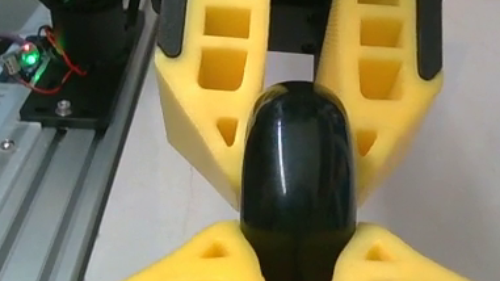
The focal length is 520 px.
<question>Up or down from the gripper's aim in the wrist cam: how far to the case at x=297, y=166 in inches? Digits only. Positive means down.</question>
<answer>-0.9</answer>
